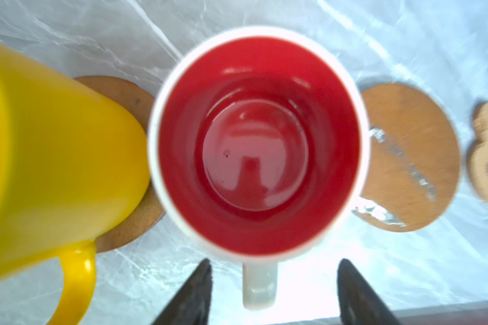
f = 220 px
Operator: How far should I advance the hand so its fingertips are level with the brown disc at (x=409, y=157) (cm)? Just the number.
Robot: 9.0
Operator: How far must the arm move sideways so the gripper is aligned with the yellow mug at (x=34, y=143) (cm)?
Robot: left: 6.6
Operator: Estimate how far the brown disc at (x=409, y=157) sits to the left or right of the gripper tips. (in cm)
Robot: right: 10.7
